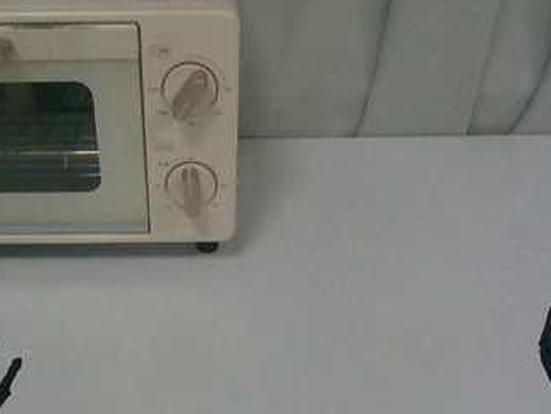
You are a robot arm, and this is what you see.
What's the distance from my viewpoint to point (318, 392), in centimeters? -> 43.6 centimeters
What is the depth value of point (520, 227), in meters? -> 0.621 meters
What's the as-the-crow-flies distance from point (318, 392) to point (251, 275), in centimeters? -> 11.8 centimeters
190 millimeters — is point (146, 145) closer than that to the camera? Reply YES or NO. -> NO
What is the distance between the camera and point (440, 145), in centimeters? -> 73.6 centimeters
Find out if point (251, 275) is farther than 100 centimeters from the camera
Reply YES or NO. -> NO
